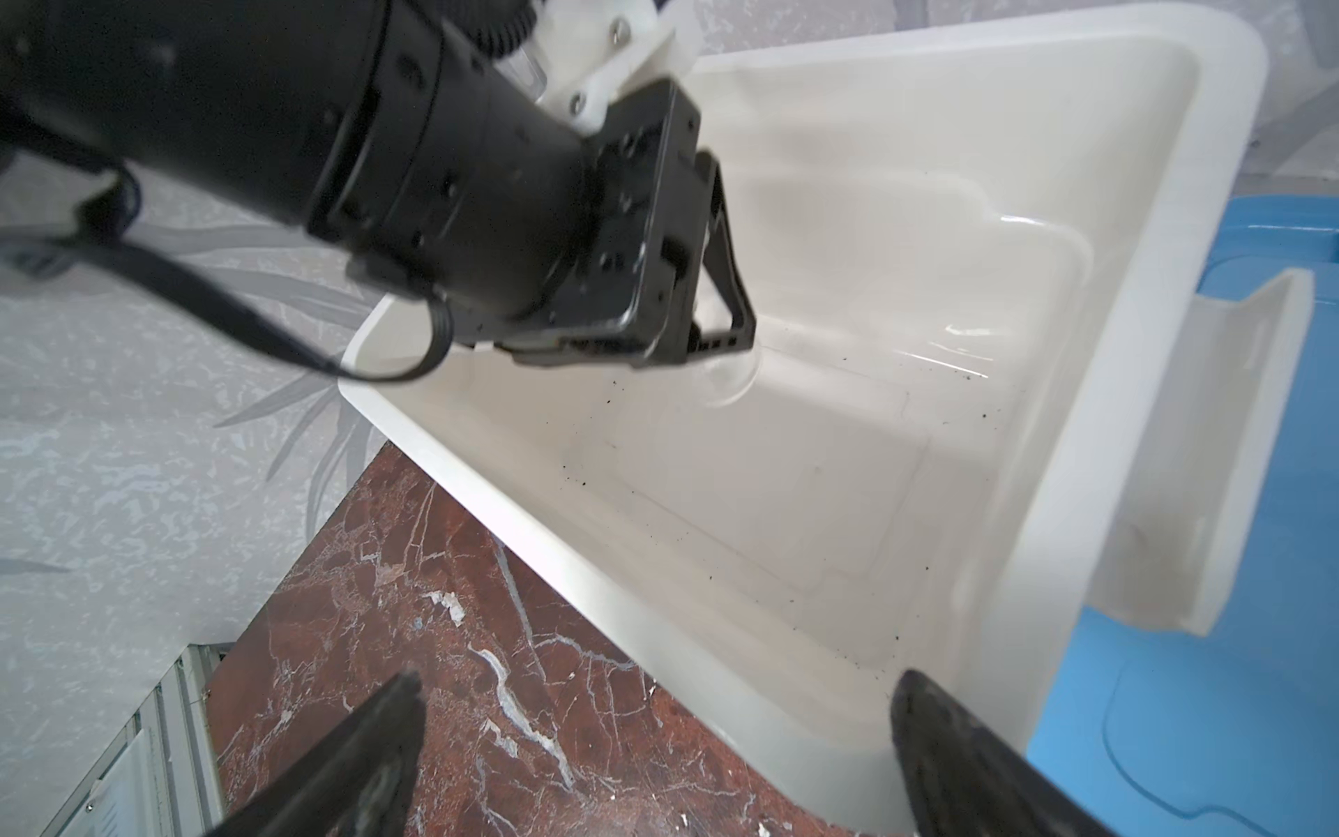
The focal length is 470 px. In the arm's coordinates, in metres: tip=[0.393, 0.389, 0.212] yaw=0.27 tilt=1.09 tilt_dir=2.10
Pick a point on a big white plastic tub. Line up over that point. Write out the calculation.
Big white plastic tub: pixel (941, 130)
Spot straight below the gripper: (696, 698)
Error right in the image ≈ 0.112 m
Error up in the image ≈ 0.196 m
Image right, in the arm's axes = (cos(yaw), sin(yaw)) = (cos(0.27), sin(0.27)) = (0.964, 0.267)
Image up, in the arm's axes = (-sin(yaw), cos(yaw)) = (-0.267, 0.964)
Move = error right × image right + error up × image up = 0.112 × (0.964, 0.267) + 0.196 × (-0.267, 0.964) = (0.056, 0.219) m
New position = tip + move = (0.393, 0.389) + (0.056, 0.219) = (0.449, 0.608) m
Distance to move = √(0.056² + 0.219²) = 0.226 m
Lined up before the move (within 0.02 m)? 0.226 ≥ 0.02, so no
